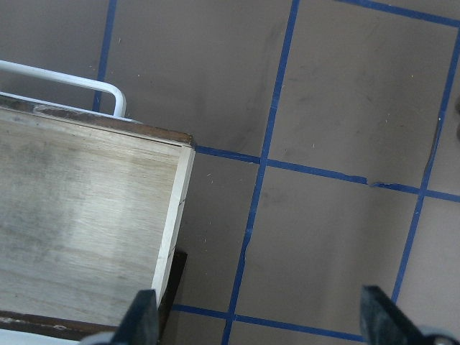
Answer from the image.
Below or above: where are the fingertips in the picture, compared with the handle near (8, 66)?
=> below
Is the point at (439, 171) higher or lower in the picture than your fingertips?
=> higher
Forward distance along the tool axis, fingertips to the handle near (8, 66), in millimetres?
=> 169
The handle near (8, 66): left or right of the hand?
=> left
